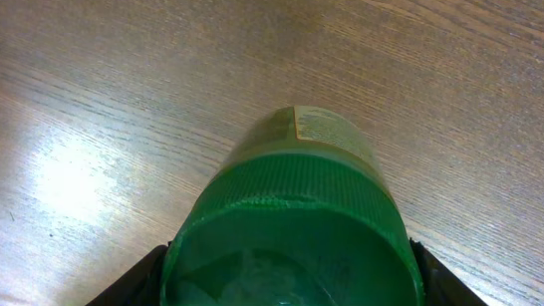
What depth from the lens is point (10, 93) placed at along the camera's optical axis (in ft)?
1.014

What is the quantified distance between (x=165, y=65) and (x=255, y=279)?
0.221m

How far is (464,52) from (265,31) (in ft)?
0.436

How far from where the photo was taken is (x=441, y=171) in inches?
8.78

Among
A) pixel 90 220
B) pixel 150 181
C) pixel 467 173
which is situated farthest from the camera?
pixel 90 220

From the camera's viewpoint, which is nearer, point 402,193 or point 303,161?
point 303,161

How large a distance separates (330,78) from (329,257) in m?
0.173

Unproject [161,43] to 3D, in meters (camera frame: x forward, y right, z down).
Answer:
(0.254, -0.086, -0.086)

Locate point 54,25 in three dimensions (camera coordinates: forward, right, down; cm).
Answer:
(27.6, -18.3, -10.8)

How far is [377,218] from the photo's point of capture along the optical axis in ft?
0.242

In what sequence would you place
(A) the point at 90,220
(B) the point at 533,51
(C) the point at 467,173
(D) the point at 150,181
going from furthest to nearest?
(A) the point at 90,220, (D) the point at 150,181, (C) the point at 467,173, (B) the point at 533,51

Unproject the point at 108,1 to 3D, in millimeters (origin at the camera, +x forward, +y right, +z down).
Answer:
(256, -129, -120)

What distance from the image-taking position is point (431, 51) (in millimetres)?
204

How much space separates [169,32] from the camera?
24.9 cm

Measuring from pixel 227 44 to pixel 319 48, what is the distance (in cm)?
6.8

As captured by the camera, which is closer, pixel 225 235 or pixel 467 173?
pixel 225 235

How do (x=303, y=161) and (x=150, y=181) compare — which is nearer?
(x=303, y=161)

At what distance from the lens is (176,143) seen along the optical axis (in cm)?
27.5

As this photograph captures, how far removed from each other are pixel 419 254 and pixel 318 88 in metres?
0.164

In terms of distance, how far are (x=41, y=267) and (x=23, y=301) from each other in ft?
0.215

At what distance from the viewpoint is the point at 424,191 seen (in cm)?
23.0

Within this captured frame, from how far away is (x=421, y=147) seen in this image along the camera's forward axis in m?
0.222

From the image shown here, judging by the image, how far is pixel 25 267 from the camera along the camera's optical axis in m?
0.374
